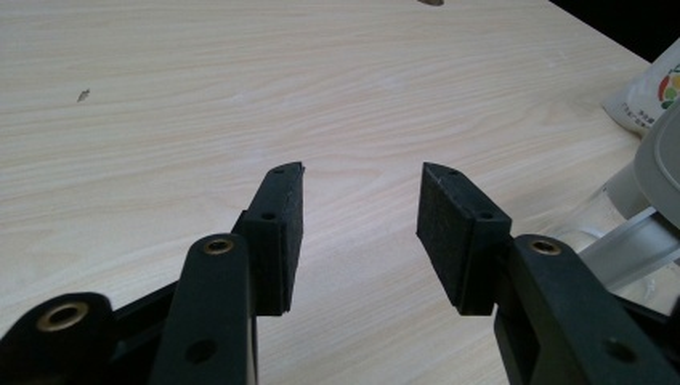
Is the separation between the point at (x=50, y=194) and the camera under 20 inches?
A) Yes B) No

A)

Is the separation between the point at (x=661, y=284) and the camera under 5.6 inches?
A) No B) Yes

A)

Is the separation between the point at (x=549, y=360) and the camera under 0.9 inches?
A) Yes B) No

B)

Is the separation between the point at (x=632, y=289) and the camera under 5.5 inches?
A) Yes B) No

B)

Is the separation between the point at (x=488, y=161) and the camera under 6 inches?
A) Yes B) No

B)

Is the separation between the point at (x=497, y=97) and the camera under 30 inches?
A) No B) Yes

B)

